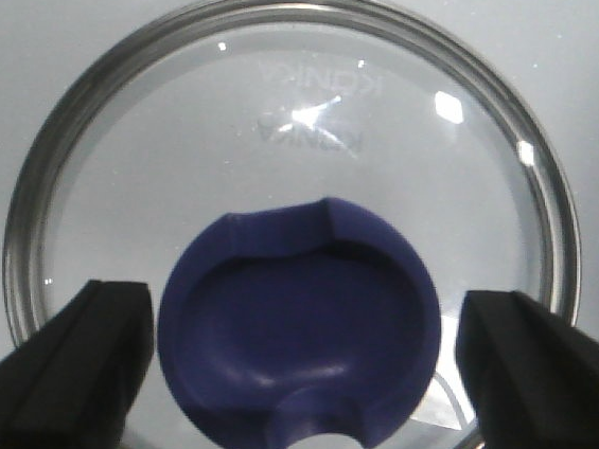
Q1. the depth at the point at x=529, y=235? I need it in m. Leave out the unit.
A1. 0.166

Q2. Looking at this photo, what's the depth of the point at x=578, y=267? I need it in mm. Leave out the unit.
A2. 160

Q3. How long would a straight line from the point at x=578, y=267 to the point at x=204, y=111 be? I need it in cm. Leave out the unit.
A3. 12.5

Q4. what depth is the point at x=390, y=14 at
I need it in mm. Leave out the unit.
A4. 157

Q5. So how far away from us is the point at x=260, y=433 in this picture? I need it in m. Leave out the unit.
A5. 0.114

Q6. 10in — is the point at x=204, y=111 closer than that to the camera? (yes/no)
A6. Yes

